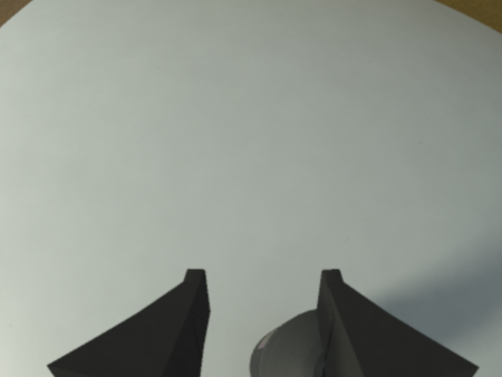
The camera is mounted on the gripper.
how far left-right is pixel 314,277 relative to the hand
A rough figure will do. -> That's 4 centimetres right.
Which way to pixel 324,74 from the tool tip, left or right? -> Right, no doubt.
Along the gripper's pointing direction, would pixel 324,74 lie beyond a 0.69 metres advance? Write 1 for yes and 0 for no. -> 0
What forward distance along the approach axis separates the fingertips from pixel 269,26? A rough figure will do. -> I'd say 41 centimetres.
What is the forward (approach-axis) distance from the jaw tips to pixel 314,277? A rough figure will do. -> Looks like 13 centimetres.
